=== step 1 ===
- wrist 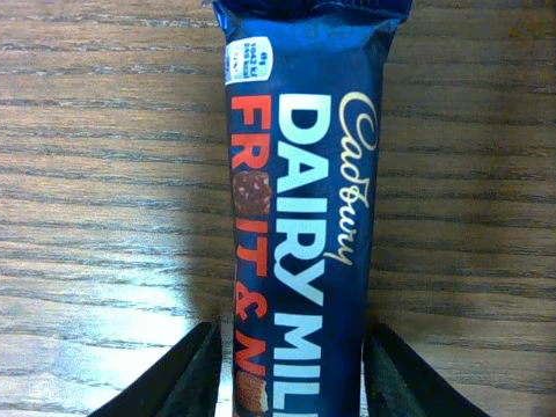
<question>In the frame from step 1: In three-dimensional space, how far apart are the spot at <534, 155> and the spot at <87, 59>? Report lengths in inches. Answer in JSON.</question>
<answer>{"answer_in": 4}</answer>
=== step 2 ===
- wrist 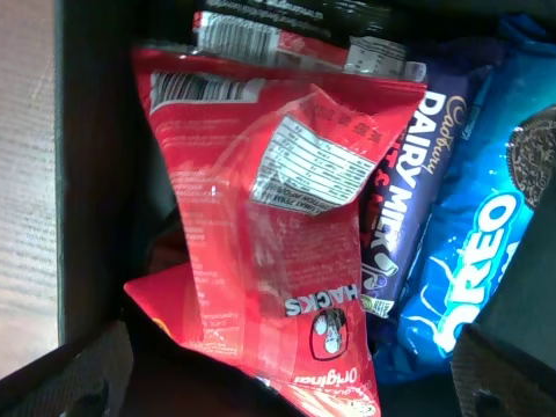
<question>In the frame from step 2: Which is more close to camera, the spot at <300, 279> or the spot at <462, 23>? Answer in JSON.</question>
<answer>{"answer": "spot at <300, 279>"}</answer>
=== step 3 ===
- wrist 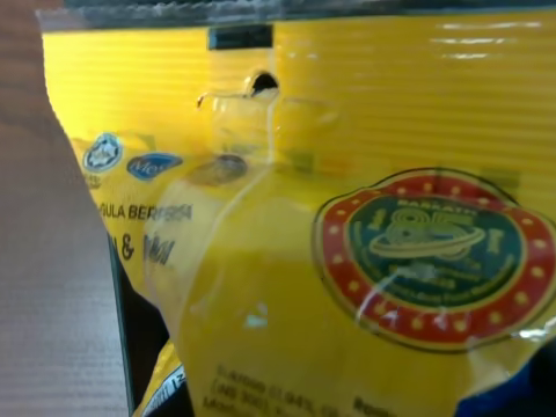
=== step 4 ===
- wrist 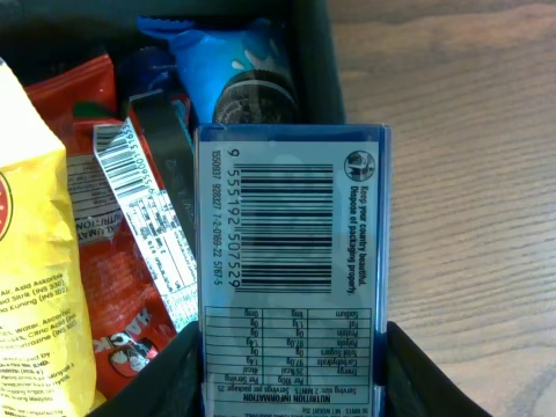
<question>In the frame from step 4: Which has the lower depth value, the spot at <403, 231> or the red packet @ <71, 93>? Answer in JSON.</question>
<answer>{"answer": "red packet @ <71, 93>"}</answer>
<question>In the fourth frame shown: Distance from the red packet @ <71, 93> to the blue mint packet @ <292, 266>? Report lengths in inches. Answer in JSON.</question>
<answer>{"answer_in": 4}</answer>
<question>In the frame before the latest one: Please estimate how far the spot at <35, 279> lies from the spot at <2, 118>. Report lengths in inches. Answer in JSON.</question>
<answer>{"answer_in": 3}</answer>
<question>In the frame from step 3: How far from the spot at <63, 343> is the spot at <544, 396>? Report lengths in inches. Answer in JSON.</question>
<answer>{"answer_in": 10}</answer>
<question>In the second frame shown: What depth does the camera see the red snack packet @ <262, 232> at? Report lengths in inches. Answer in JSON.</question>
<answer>{"answer_in": 5}</answer>
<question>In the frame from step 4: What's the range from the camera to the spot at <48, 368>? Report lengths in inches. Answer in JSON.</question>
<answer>{"answer_in": 4}</answer>
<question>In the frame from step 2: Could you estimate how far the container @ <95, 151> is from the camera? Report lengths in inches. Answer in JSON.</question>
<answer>{"answer_in": 5}</answer>
